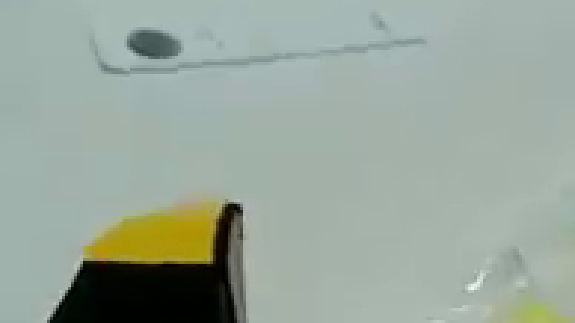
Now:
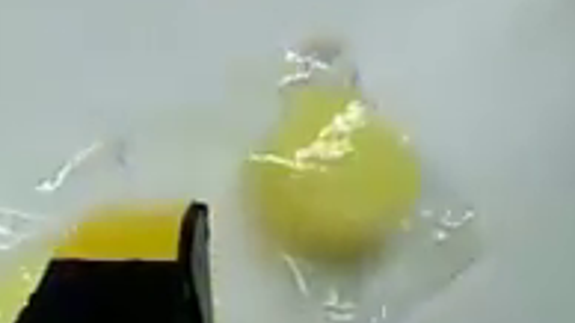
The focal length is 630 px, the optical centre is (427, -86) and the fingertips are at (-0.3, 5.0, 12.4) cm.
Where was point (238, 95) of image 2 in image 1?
[571, 212]
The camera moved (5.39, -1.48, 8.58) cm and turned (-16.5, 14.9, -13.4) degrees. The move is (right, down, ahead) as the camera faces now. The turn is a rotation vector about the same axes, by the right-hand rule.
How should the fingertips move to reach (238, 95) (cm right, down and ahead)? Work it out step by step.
Match in image 1: (571, 212)
Lens distortion: too large to triangulate
Depth by eye ≈ 31.2 cm
Right of the camera ≈ -10.0 cm
Down from the camera ≈ 9.5 cm
Offset = (right, down, depth) - fingertips = (-10.0, 9.5, 31.2) - (-0.3, 5.0, 12.4) = (-9.7, 4.5, 18.8) cm
If I closed now, would that point be between the fingertips? no
